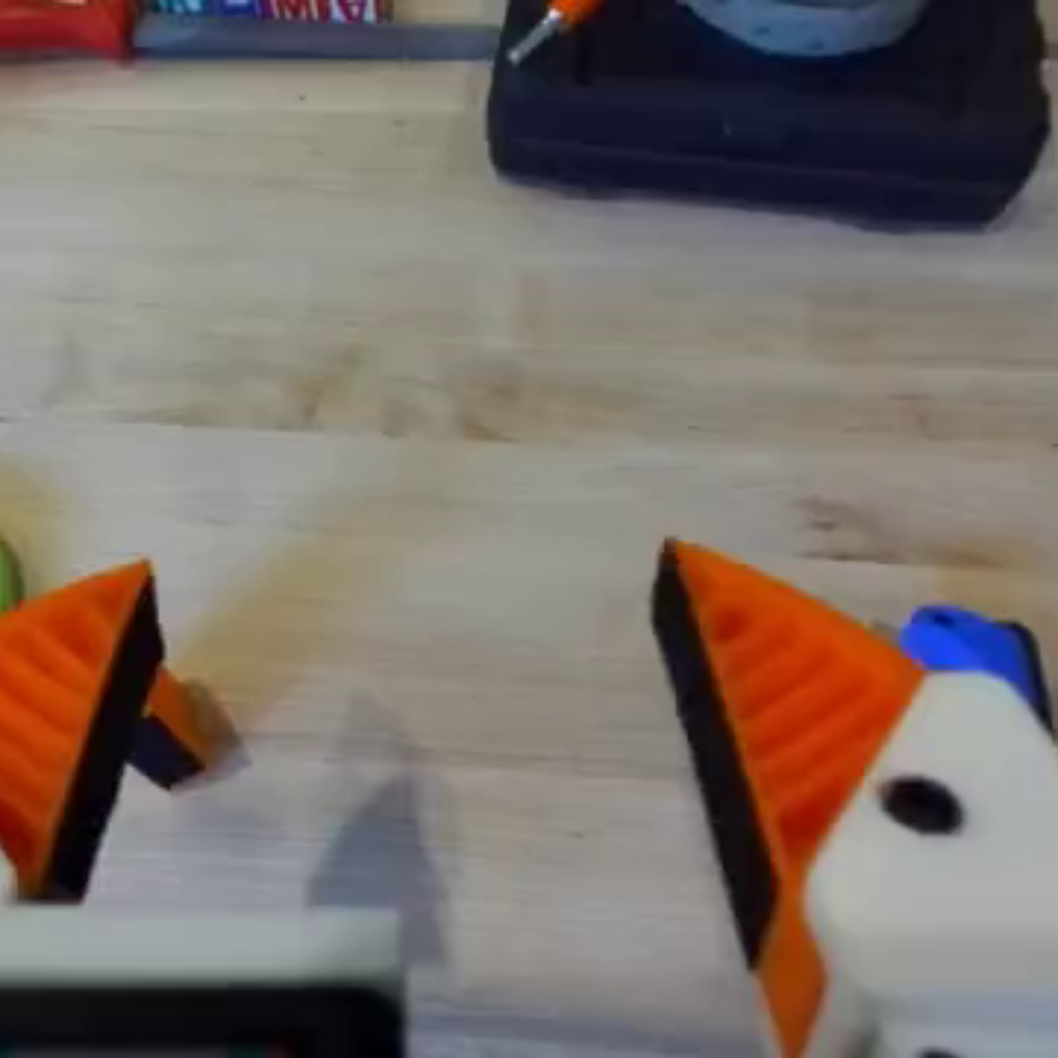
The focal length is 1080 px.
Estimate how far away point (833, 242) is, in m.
0.485
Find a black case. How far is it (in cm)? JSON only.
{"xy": [883, 136], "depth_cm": 44.1}
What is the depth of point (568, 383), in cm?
46.5
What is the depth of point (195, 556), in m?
0.443
